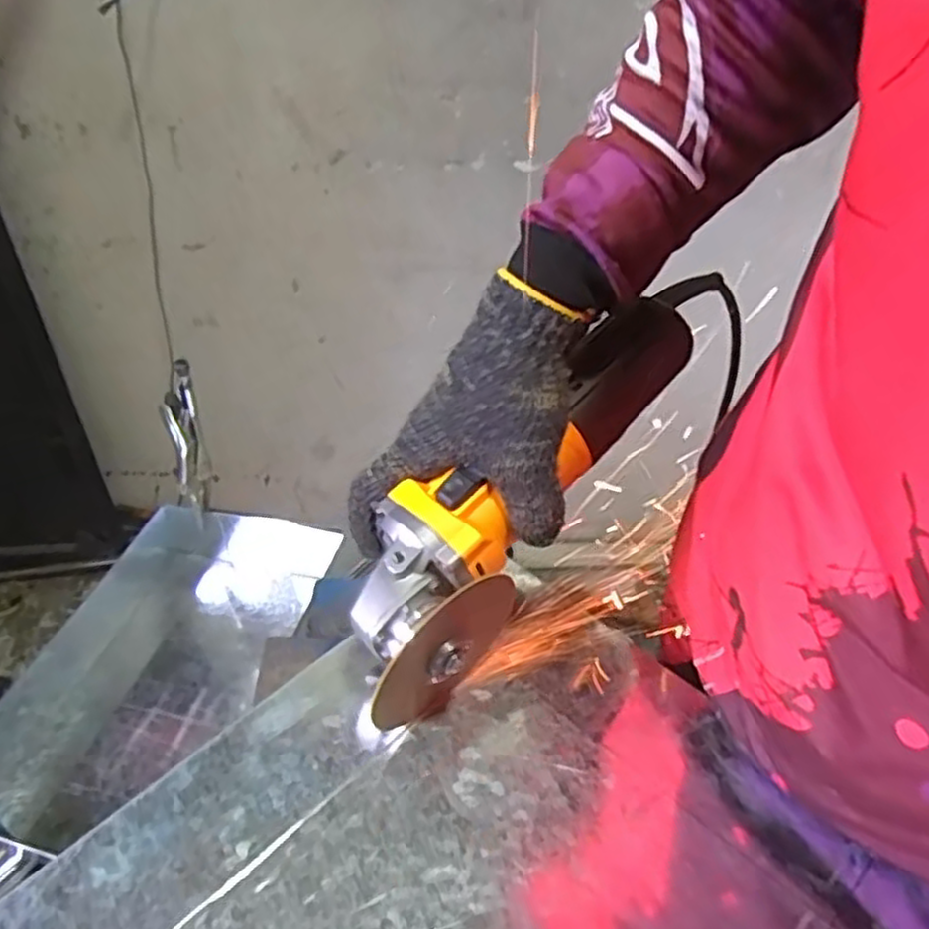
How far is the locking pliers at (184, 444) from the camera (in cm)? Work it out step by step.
Opposite edges: (173, 361), (198, 511)
Real span across the line of sight ≈ 14.8 cm
Span in pixels = sqrt((198 - 173)^2 + (511 - 361)^2) = 152 px
Focal length ≈ 750 px
Depth = focal length * real span / span in pixels = 750 * 14.8 / 152 = 73.0 cm
